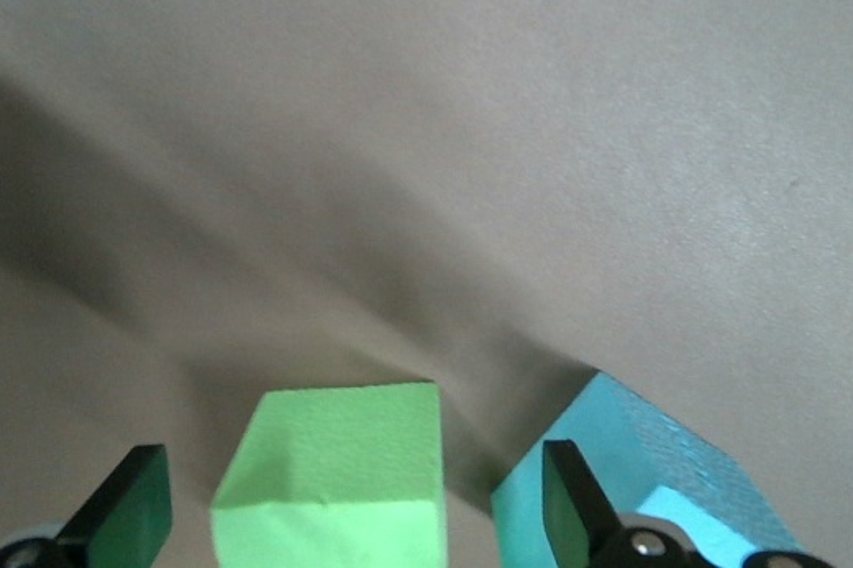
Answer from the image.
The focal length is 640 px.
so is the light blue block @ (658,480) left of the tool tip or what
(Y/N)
N
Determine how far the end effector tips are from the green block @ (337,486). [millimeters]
13 mm away.
